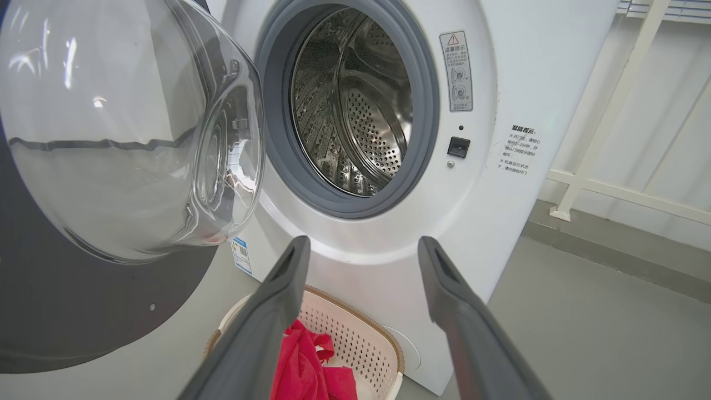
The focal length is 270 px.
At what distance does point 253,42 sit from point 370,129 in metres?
0.373

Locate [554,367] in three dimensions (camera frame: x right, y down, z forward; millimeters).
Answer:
(427, 357, 552)

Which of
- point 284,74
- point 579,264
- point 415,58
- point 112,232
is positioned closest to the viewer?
point 112,232

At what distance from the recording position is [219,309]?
0.620 m

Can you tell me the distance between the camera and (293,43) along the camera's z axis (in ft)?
1.461

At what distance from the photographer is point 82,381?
45.1 cm

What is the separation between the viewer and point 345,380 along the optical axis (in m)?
0.419

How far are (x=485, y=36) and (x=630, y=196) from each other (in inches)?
39.08

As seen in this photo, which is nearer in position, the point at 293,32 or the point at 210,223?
the point at 210,223

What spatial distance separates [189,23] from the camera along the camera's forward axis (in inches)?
8.74

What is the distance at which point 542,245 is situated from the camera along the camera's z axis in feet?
3.111

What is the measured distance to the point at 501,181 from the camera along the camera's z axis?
29.3cm

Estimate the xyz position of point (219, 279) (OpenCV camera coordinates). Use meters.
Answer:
(-0.346, 0.214, 0.710)

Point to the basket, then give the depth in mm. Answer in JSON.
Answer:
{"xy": [356, 339], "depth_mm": 488}

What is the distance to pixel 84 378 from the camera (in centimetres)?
45.5

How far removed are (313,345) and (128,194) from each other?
0.385 meters

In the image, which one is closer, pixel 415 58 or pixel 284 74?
pixel 415 58

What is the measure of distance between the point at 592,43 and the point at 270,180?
0.494 m
